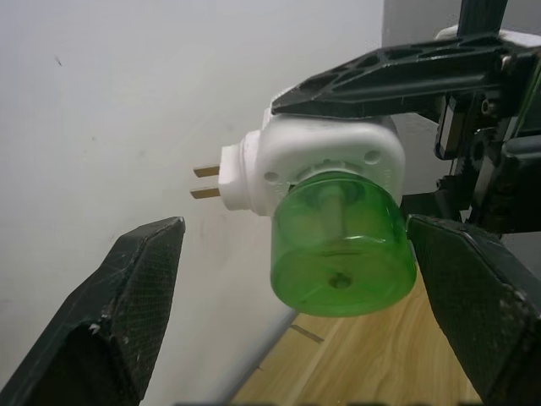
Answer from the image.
A gripper closing on the green liquid bottle at pixel (342, 246) needs an opening of about 3.9 cm.
Seen from the camera, the green liquid bottle at pixel (342, 246) lies at a depth of 8.6 cm.
Between the green liquid bottle at pixel (342, 246) and the mosquito repellent heater at pixel (326, 157), the distance is 2.9 cm.
The photo places the mosquito repellent heater at pixel (326, 157) at a depth of 10.1 cm.
